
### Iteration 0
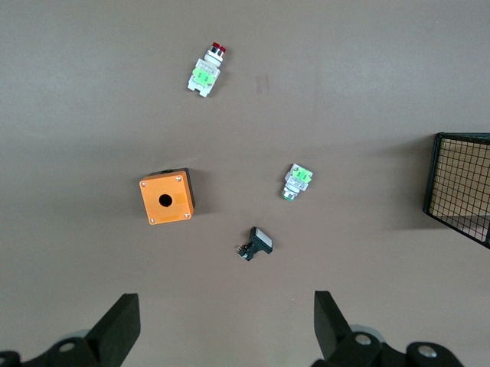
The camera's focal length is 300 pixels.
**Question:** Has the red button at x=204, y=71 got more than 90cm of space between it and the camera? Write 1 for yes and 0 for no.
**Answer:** 0

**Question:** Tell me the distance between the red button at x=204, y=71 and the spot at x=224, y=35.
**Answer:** 7.0cm


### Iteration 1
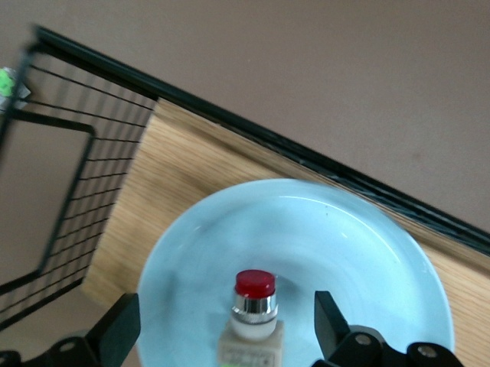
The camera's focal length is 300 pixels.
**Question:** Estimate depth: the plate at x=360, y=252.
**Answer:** 18.0cm

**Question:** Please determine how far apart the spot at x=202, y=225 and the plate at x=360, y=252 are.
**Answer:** 9.8cm


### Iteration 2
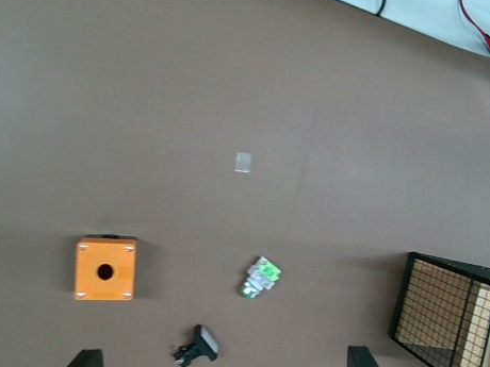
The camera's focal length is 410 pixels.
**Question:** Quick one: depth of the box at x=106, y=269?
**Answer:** 54.7cm

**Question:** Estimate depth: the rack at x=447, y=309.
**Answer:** 60.7cm

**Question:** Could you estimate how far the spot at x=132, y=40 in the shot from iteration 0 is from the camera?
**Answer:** 47.8cm

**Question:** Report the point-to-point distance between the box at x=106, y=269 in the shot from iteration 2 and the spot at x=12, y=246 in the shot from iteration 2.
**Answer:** 14.4cm

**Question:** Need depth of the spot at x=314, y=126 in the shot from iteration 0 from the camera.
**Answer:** 52.9cm

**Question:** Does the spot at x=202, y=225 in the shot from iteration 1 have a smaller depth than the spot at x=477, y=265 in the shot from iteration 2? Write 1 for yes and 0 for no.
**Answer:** 1

